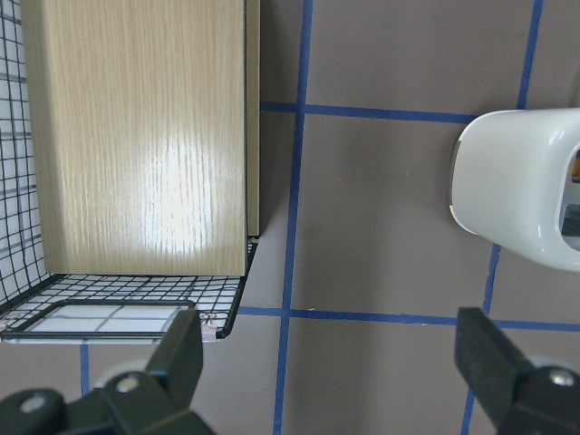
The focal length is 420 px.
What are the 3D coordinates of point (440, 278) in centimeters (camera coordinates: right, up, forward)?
(17.3, -6.9, 49.1)

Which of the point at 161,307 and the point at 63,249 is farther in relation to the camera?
the point at 63,249

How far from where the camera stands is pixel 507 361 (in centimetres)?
10.9

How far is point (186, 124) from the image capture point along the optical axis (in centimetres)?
37.2

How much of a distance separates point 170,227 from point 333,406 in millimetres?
300

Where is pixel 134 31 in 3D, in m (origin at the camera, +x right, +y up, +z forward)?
(-0.134, 0.159, 0.356)

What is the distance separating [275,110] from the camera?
461 millimetres

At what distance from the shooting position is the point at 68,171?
37.2 centimetres

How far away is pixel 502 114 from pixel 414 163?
0.329 feet

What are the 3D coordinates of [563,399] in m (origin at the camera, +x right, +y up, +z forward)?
(0.061, -0.041, 0.094)

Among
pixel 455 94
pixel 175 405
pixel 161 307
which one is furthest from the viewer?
pixel 455 94

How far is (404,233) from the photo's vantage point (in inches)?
19.04

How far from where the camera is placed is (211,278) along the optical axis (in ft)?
1.384

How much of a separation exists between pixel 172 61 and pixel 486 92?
33.3 cm

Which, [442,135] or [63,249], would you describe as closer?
[63,249]

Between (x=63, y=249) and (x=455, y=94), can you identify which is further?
(x=455, y=94)

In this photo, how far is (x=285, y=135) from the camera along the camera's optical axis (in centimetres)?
46.5

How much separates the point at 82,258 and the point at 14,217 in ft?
0.252

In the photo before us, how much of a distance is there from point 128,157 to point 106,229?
6.9 cm

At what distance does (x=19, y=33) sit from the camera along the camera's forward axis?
0.378m

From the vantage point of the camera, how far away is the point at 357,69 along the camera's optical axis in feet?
1.507

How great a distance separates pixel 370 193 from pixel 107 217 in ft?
0.901

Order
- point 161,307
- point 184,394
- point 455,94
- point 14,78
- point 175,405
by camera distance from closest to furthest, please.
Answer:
point 175,405 → point 184,394 → point 161,307 → point 14,78 → point 455,94
